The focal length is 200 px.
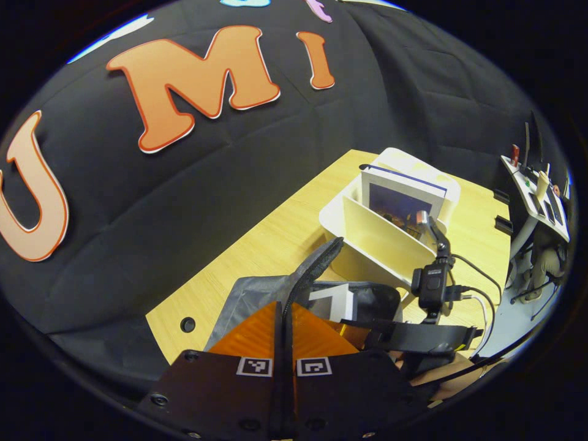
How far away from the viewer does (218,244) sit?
21.97 inches

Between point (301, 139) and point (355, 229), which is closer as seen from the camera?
point (355, 229)

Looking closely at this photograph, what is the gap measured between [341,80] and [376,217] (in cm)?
62.3

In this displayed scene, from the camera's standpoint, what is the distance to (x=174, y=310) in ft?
1.507

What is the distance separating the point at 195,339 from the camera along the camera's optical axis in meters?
0.384

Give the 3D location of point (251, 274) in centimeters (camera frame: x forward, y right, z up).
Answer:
(51.9, -11.8, -17.1)

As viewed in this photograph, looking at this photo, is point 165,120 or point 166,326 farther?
point 166,326

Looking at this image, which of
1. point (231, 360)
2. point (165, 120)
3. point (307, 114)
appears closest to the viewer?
point (231, 360)

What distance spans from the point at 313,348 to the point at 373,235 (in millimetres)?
342

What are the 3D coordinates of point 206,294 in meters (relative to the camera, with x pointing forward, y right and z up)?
(0.490, -0.252, -0.244)

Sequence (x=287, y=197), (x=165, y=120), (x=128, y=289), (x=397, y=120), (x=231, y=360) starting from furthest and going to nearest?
1. (x=397, y=120)
2. (x=287, y=197)
3. (x=128, y=289)
4. (x=165, y=120)
5. (x=231, y=360)

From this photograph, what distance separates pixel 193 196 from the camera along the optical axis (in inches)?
16.07

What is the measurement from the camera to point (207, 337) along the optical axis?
390 millimetres

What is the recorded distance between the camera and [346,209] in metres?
0.404

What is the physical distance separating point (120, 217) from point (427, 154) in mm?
1579

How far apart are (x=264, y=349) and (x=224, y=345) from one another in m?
0.020

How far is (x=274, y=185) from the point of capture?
24.14 inches

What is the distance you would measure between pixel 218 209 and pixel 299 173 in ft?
1.098

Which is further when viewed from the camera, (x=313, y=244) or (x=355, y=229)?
(x=313, y=244)

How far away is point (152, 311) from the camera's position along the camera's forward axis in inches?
18.10

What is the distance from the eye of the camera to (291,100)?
18.48 inches

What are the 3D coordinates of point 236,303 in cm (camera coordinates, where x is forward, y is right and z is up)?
(42.6, -13.8, -23.2)

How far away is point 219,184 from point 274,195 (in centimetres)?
22.3
